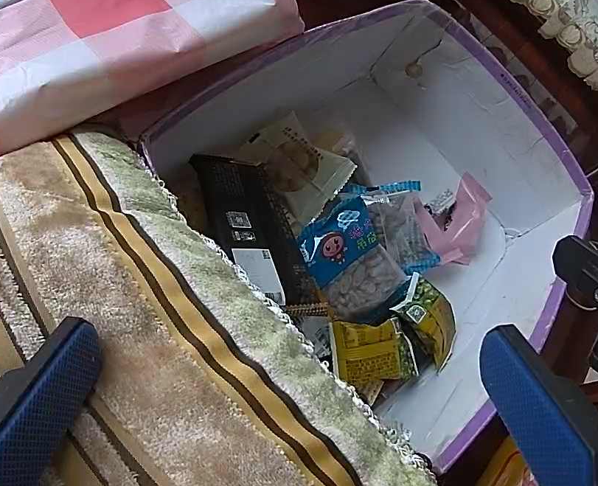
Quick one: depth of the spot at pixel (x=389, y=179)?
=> 414 millimetres
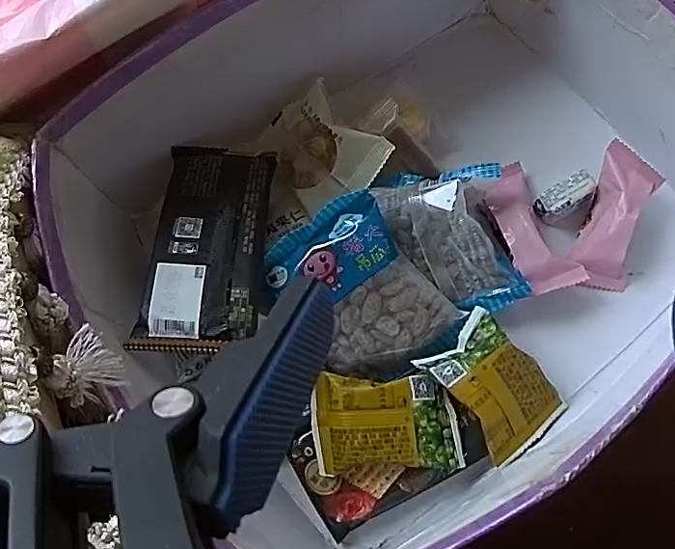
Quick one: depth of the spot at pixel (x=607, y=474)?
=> 710 millimetres
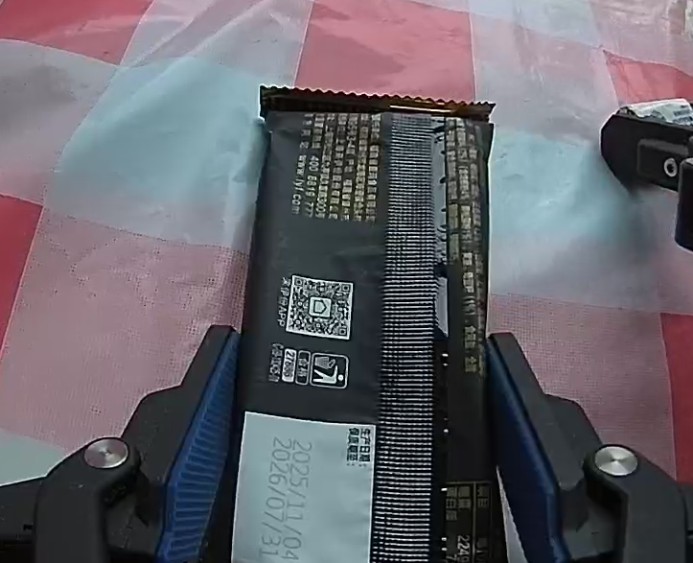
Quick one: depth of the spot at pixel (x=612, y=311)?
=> 151 millimetres
